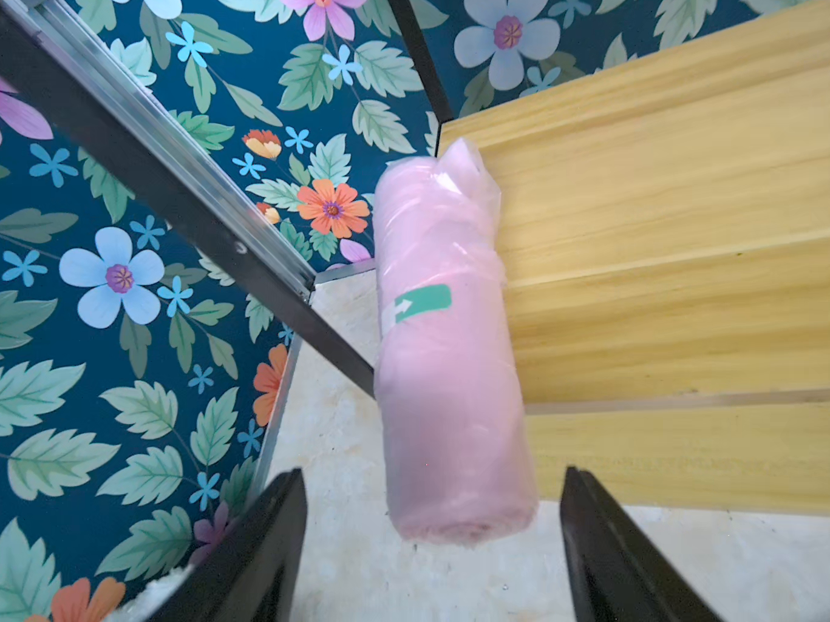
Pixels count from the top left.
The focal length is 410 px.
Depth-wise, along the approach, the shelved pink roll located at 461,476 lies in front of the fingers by 1 centimetre.
